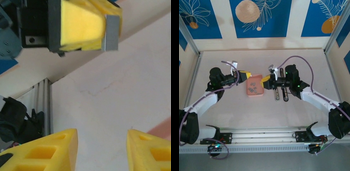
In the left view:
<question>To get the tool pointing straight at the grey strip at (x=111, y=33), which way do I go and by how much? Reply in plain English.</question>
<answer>0.007 m right and 0.048 m up in the end effector's frame.</answer>
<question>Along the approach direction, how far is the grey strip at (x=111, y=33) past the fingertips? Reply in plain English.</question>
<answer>The grey strip at (x=111, y=33): 0.054 m.</answer>
